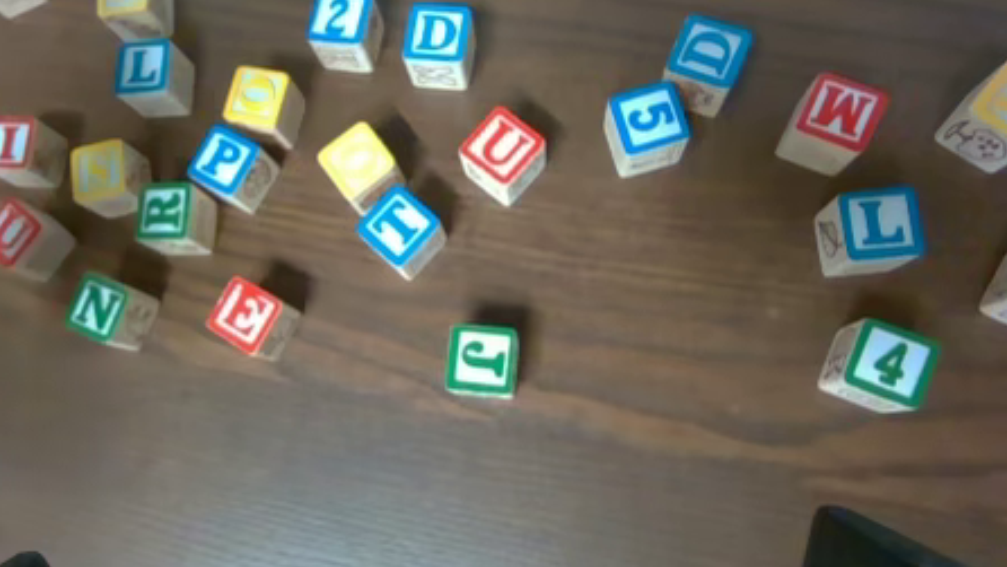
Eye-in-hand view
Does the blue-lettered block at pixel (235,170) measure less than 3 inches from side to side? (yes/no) Yes
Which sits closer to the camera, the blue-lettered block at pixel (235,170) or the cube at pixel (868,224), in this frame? The cube
